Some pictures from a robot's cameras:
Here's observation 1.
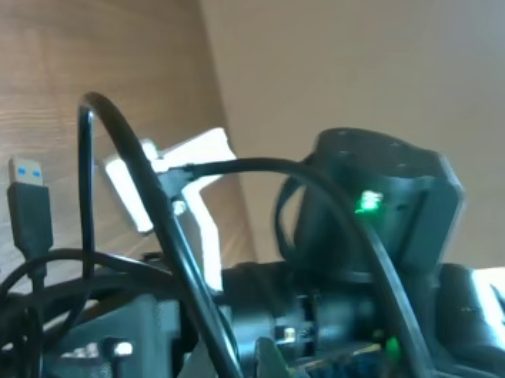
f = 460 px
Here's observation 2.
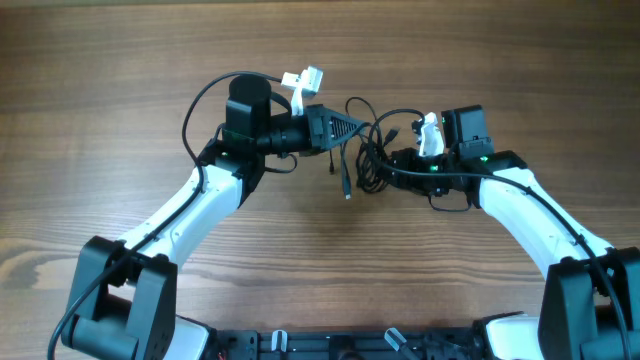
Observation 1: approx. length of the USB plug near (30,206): 4.2 centimeters
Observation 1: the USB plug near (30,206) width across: 1.6 centimeters
